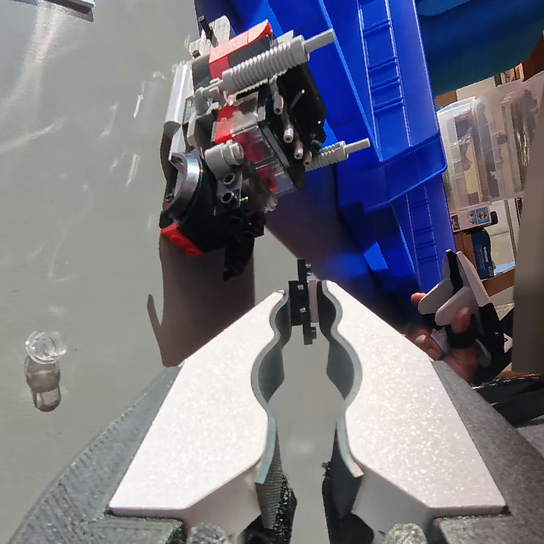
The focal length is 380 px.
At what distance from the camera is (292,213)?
270 millimetres

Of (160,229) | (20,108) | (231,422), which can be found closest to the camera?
(231,422)

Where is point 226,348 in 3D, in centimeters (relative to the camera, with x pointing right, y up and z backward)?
(-1.2, -2.1, -10.0)

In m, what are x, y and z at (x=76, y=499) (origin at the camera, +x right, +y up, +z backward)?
(-0.033, -0.039, -0.063)

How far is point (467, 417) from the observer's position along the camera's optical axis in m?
0.073

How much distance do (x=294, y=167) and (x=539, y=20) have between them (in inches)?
21.38

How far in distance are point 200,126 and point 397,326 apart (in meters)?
0.475

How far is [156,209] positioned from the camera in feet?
0.474

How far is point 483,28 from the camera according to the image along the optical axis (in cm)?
51.4

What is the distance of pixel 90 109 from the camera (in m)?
0.131

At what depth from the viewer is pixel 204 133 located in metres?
0.155

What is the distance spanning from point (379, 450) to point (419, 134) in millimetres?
329

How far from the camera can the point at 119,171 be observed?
13.4 centimetres

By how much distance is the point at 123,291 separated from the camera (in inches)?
4.74

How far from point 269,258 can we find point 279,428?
9.2 centimetres

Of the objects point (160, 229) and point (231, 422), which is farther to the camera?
point (160, 229)

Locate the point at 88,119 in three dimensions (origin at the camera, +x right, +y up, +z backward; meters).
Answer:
(-0.054, 0.044, -0.128)

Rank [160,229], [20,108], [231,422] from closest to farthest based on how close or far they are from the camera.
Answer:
1. [231,422]
2. [20,108]
3. [160,229]

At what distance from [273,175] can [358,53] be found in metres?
0.308

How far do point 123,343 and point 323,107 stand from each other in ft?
0.394

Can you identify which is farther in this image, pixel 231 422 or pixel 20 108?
pixel 20 108

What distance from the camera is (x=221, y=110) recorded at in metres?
0.147
